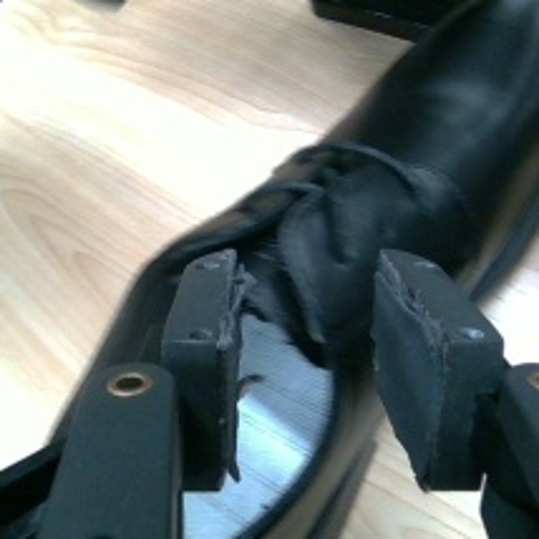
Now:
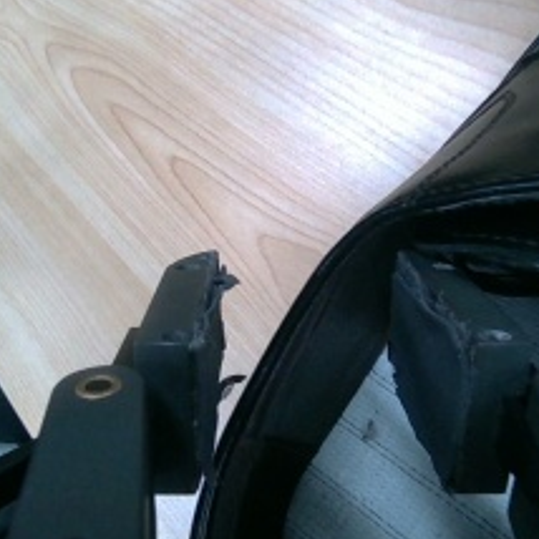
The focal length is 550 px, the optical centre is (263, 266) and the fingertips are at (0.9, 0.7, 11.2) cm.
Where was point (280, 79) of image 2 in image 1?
[157, 191]
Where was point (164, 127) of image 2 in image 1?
[71, 231]
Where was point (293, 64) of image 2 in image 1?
[166, 180]
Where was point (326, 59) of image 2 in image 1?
[190, 175]
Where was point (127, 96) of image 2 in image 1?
[43, 209]
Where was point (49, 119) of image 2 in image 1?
out of view
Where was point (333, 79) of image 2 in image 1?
[194, 189]
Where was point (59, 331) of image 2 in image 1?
out of view
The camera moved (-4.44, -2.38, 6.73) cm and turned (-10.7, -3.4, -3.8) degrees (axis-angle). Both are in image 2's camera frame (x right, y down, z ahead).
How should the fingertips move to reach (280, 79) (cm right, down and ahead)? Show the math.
In image 1: (157, 191)
Lens distortion: small
Corrected for the turn = (157, 191) rotated by (10.7, 3.4, 3.8) degrees = (195, 77)
Parallax in x = 195 − 280 = -85 px
Pixels from centre = 195 − 263 = -68 px
Depth = (focal length × move right − pixels from centre × move ahead) / parallax = (550 × (-4.44) − (-68) × 6.73) / (-85) = (-2442 − (-457.64)) / (-85) = -1984.36 / (-85) = 23.3 cm
Right of the camera = (x − centre x) × depth / focal length = (280 − 263) × 23.3 / 550 = 0.7 cm
Down from the camera = (y − centre y) × depth / focal length = (79 − 266) × 23.3 / 550 = -7.9 cm
Offset = (right, down, depth) − fingertips = (0.7, -7.9, 23.3) − (0.9, 0.7, 11.2) = (-0.2, -8.6, 12.1) cm
Would the fingertips close on that exact spot? no
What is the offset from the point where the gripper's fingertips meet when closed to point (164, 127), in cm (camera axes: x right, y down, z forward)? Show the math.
In image 1: (71, 231)
Lens distortion: small
Corrected for the turn = (71, 231) rotated by (10.7, 3.4, 3.8) degrees = (108, 115)
Parallax in x = 108 − 164 = -56 px
Pixels from centre = 108 − 263 = -155 px
Depth = (focal length × move right − pixels from centre × move ahead) / parallax = (550 × (-4.44) − (-155) × 6.73) / (-56) = (-2442 − (-1043.15)) / (-56) = -1398.85 / (-56) = 25.0 cm
Right of the camera = (x − centre x) × depth / focal length = (164 − 263) × 25.0 / 550 = -4.5 cm
Down from the camera = (y − centre y) × depth / focal length = (127 − 266) × 25.0 / 550 = -6.3 cm
Offset = (right, down, depth) − fingertips = (-4.5, -6.3, 25.0) − (0.9, 0.7, 11.2) = (-5.4, -7.0, 13.8) cm
Would the fingertips close on that exact spot? no
